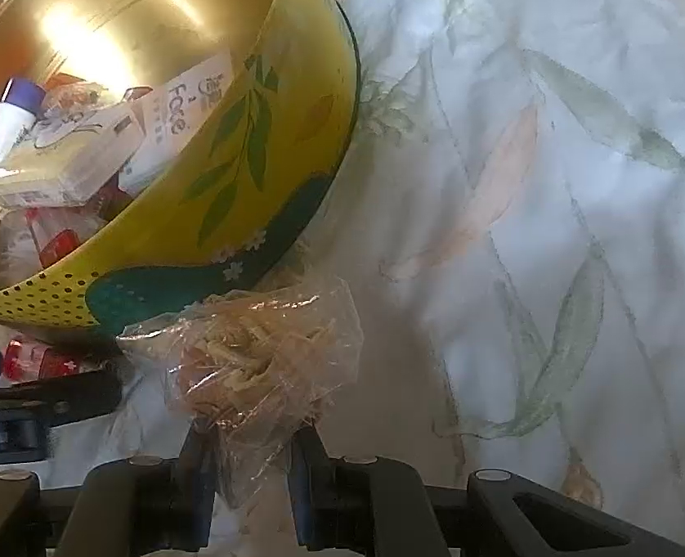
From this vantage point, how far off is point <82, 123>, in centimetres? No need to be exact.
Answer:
The camera is 26 cm from point <82, 123>.
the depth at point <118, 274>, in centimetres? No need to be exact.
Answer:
22 cm from the camera.
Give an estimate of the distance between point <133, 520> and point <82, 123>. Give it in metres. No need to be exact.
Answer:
Estimated: 0.24 m.
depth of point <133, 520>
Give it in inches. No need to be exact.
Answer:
About 3 in.
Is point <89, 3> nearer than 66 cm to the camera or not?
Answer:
yes
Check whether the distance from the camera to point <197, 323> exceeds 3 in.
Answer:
yes
